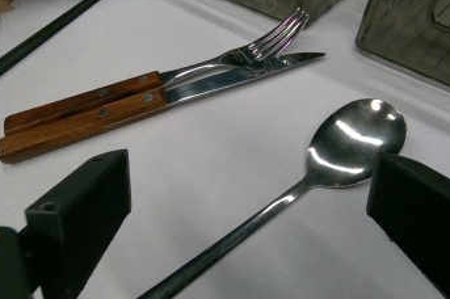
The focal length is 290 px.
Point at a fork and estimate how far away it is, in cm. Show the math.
Pixel: (273, 42)
Endpoints: (9, 134), (303, 25)
Apparent size = √((303 − 9)² + (134 − 25)²) = 314 px
True size ≈ 19.5 cm
Distance = focal length × true size / apparent size = 290 × 19.5 / 314 = 18.0 cm
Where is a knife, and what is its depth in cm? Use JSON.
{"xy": [49, 135], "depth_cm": 15.9}
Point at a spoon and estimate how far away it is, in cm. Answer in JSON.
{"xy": [362, 131], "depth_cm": 13.1}
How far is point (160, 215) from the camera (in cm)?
13.5
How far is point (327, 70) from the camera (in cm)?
18.0
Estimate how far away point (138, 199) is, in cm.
14.1
